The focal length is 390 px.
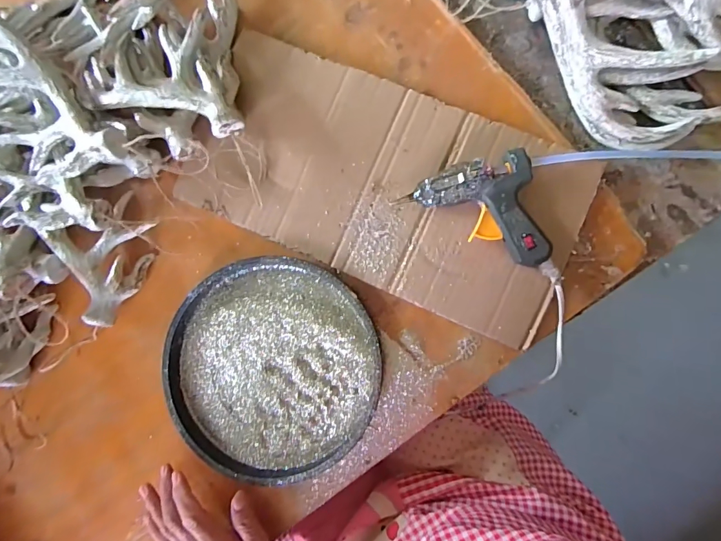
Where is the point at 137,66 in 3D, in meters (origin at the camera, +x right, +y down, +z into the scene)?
(-0.251, -0.231, 0.443)

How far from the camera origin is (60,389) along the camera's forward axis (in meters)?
0.46

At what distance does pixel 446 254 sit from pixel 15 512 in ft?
1.94

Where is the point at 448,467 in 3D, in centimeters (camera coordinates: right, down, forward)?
(11.0, 24.6, 49.0)

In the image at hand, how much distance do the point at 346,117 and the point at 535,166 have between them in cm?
20.3

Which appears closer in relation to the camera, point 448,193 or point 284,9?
point 448,193

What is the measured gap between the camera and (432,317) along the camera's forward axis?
41.6cm

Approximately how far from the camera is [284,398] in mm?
424

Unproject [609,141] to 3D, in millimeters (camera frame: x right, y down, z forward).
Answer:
(258, -133, 406)

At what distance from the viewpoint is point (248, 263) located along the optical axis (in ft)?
1.40

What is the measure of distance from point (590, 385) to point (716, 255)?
16.85 inches

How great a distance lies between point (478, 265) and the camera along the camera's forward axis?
1.317ft

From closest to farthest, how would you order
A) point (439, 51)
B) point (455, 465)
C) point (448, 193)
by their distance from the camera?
point (448, 193) < point (439, 51) < point (455, 465)

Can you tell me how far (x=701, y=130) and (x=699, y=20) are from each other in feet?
0.37

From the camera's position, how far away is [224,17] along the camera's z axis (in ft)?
1.45

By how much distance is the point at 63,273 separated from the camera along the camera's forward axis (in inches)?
17.07

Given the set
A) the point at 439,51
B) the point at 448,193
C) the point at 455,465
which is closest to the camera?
the point at 448,193

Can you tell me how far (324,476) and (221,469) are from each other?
10.8 cm

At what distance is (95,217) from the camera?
1.306 ft

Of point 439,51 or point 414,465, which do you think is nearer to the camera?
point 439,51

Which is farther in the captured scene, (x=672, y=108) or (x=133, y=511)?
(x=133, y=511)

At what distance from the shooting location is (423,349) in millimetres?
414

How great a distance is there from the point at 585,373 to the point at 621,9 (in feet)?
3.10
